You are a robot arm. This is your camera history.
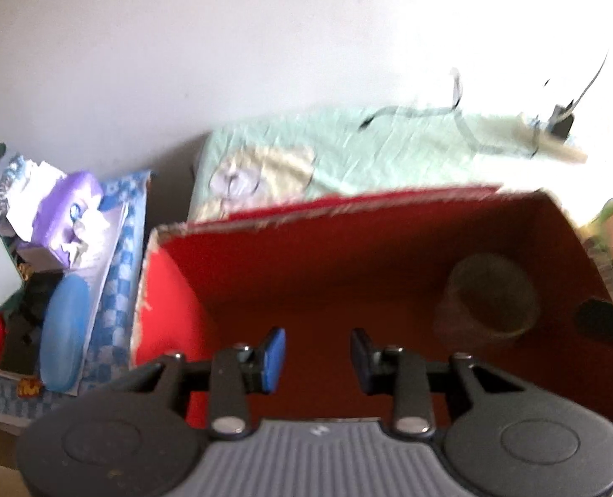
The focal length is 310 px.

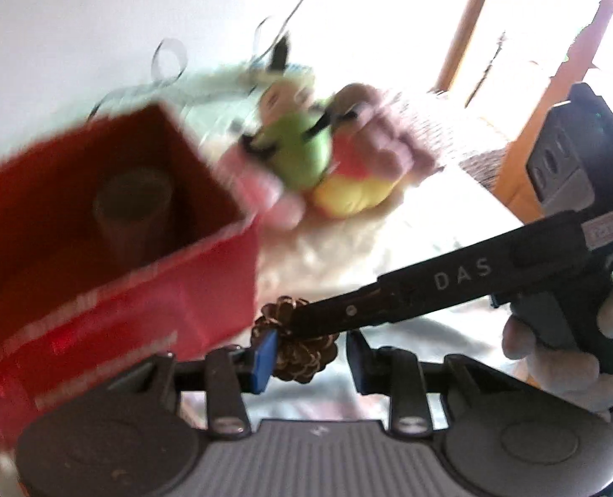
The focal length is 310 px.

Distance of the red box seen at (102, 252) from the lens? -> 28.1 centimetres
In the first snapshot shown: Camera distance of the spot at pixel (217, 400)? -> 6.8 centimetres
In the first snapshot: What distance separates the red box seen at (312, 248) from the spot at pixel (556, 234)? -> 18.4 centimetres
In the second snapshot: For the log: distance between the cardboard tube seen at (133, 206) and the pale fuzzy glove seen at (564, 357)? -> 35.0 centimetres
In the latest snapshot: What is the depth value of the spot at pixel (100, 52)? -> 41.8 centimetres
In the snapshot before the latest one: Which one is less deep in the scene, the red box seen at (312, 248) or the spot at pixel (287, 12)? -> The red box seen at (312, 248)
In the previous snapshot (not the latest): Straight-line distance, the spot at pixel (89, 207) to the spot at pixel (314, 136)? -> 38.0 centimetres
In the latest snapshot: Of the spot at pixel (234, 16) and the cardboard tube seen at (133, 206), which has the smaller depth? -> The cardboard tube seen at (133, 206)
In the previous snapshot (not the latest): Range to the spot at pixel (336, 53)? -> 44.8 centimetres
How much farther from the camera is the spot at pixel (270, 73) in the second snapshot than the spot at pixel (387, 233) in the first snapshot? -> 32.8 centimetres
